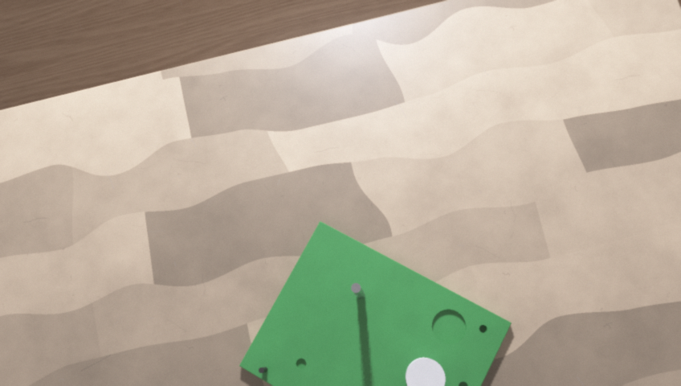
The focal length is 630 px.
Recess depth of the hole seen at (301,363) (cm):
0.4
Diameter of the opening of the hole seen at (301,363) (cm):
0.9
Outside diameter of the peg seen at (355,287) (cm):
0.7
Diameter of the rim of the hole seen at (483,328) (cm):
0.7
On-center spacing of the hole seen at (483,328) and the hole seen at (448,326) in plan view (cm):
2.8
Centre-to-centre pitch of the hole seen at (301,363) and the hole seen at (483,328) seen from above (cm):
15.4
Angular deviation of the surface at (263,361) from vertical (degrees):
90
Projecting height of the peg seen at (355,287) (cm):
6.4
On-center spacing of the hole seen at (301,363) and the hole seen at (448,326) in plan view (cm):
12.7
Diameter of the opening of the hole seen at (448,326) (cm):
2.8
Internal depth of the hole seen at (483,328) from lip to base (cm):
0.7
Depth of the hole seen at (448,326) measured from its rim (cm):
0.4
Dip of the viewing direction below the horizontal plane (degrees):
75
